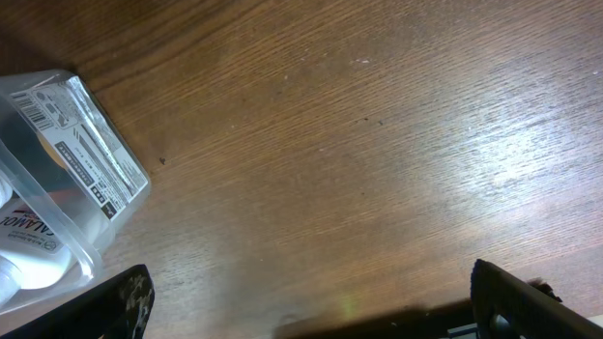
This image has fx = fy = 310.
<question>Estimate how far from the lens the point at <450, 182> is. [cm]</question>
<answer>25.4 cm</answer>
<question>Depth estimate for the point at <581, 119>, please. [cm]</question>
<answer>22.7 cm</answer>
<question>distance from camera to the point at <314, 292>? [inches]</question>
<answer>12.4 in</answer>
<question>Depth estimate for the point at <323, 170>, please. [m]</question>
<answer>0.254 m</answer>
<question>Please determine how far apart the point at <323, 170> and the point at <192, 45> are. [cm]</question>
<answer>13.3 cm</answer>
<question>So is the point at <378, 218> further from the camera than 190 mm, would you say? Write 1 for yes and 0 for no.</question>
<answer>1</answer>
